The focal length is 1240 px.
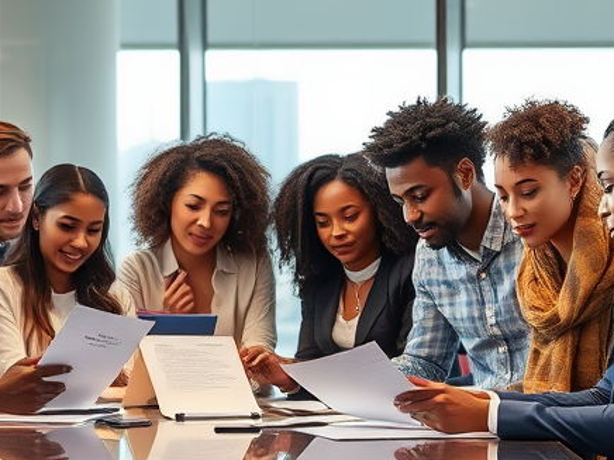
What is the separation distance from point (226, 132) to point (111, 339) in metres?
2.57

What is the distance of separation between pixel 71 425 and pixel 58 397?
0.13m

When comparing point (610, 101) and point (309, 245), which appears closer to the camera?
point (309, 245)

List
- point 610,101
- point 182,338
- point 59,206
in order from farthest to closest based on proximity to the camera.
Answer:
point 610,101, point 59,206, point 182,338

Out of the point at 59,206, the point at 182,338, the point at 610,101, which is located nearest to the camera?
the point at 182,338

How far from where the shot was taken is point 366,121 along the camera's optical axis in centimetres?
502

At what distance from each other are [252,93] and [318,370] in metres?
2.82

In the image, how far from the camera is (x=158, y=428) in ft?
8.05

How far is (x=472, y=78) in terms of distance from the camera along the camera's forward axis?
5.02m

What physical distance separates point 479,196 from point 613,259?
0.63 metres

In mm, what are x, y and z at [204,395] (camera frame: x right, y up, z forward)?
(-224, -365, 2706)

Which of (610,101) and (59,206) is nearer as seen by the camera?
(59,206)

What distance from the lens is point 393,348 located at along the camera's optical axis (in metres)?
3.57

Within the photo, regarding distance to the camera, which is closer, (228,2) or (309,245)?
(309,245)

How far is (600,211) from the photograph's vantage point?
2.67 meters

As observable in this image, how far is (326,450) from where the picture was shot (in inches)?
81.5

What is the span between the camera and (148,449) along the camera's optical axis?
6.85 feet

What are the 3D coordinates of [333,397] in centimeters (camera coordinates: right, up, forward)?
(5, -33, 246)

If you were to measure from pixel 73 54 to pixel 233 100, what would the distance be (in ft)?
2.20

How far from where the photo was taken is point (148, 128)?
4949 mm

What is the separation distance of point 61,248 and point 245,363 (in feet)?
2.25

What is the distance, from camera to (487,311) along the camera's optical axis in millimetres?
3330

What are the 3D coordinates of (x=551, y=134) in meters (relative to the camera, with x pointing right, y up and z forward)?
(0.59, 0.23, 3.09)
